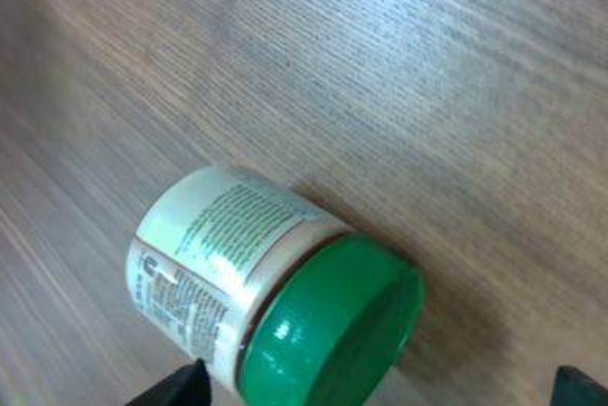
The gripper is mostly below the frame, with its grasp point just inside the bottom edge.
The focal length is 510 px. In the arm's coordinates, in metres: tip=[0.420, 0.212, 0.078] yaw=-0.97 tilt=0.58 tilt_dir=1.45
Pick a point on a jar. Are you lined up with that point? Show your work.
Jar: pixel (279, 294)
Spot straight below the gripper: (493, 295)
Error right in the picture ≈ -0.044 m
Error up in the picture ≈ 0.008 m
Picture right, in the arm's axes = (cos(yaw), sin(yaw)) = (cos(-0.97), sin(-0.97)) = (0.565, -0.825)
Picture up, in the arm's axes = (-sin(yaw), cos(yaw)) = (0.825, 0.565)
Move = error right * picture right + error up * picture up = -0.044 * (0.565, -0.825) + 0.008 * (0.825, 0.565) = (-0.018, 0.041) m
Goal = tip + move = (0.420, 0.212) + (-0.018, 0.041) = (0.402, 0.253) m
Distance to move = sqrt((-0.018)^2 + 0.041^2) = 0.045 m
Lined up (within 0.02 m)? 0.045 >= 0.02, so no
